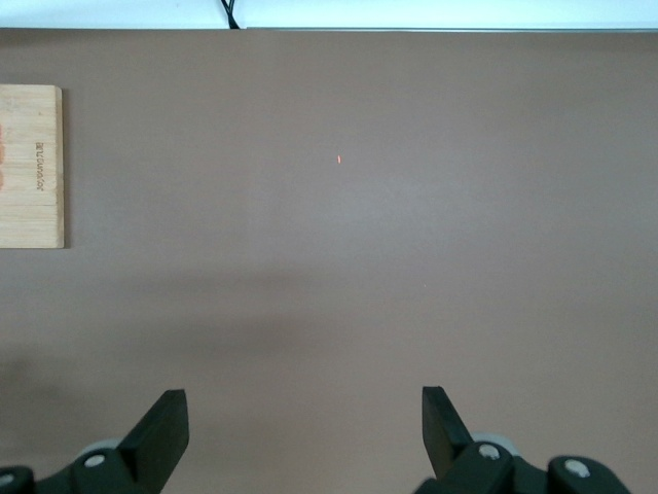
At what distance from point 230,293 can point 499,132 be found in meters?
0.475

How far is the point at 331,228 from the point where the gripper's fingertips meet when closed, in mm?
447

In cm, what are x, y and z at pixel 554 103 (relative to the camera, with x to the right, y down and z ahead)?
(34.0, -22.1, 60.0)

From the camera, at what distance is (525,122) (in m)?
0.601

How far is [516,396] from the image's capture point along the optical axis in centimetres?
61.4

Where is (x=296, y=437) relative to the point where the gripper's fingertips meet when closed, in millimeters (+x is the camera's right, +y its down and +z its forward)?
(-43, 232, 447)

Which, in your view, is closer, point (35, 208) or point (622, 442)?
point (35, 208)

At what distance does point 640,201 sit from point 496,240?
23.2 cm

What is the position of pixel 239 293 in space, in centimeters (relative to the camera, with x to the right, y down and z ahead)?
(-14.0, 6.8, 60.2)

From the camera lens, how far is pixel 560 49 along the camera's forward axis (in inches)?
23.54

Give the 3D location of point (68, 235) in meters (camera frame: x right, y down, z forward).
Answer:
(-0.397, -0.020, 0.596)

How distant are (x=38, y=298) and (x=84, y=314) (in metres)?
0.073

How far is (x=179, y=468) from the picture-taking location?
60.8 cm

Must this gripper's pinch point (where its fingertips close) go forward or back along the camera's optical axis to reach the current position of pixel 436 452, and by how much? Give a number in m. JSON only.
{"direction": "back", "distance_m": 0.035}

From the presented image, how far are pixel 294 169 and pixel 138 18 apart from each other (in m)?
0.320

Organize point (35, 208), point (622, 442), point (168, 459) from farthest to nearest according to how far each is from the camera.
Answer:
point (622, 442)
point (35, 208)
point (168, 459)

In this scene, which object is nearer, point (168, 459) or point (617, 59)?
point (168, 459)

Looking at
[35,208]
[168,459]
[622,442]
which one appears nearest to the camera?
[168,459]

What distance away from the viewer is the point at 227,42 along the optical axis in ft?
1.937

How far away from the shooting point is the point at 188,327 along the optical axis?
603 millimetres

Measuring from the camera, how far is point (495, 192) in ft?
1.980

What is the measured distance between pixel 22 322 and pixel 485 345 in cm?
70.9

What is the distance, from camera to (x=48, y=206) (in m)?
0.581

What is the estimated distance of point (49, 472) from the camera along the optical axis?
0.604 m

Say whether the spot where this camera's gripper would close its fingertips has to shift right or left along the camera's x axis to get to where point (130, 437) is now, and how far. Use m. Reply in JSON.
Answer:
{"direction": "left", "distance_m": 0.049}

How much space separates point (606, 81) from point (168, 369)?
2.622 feet
